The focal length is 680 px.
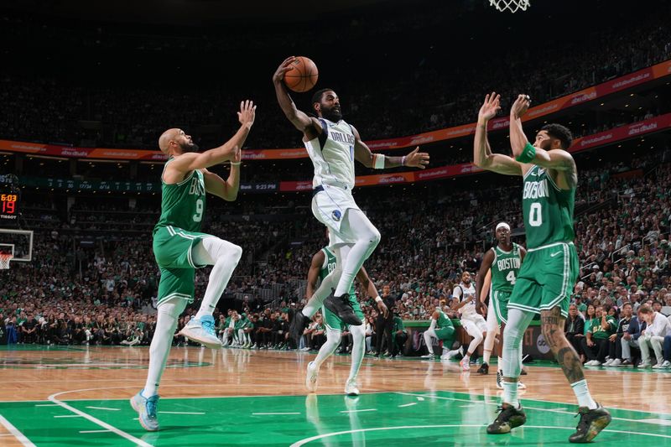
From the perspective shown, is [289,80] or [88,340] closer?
[289,80]

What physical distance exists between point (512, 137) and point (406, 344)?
14209 mm

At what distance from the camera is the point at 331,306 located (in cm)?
670

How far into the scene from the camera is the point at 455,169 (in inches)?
1521

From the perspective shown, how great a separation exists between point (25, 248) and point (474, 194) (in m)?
23.6

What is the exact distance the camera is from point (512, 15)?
37.3 m

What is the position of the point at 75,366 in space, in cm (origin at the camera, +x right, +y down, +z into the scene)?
(-510, 280, 1341)

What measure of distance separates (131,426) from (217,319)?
2611 centimetres

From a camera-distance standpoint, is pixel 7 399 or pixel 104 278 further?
pixel 104 278

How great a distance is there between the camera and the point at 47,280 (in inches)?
1468

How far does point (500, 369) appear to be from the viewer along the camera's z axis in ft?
29.8

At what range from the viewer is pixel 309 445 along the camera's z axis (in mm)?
4566

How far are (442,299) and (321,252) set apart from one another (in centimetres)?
998

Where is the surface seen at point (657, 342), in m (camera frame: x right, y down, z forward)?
(6.53, 2.41, 13.81)

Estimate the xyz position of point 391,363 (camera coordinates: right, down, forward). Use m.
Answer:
(1.26, 3.17, 15.43)

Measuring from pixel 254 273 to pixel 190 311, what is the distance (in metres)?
6.77

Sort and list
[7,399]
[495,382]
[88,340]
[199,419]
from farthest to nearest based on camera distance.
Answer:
[88,340] > [495,382] > [7,399] > [199,419]

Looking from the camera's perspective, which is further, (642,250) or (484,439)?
(642,250)

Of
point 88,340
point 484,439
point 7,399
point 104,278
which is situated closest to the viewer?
point 484,439

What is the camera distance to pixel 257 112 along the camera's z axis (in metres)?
48.3

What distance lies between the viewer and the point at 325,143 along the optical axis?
678 cm

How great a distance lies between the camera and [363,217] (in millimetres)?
6691

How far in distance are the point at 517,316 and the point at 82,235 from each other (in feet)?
135
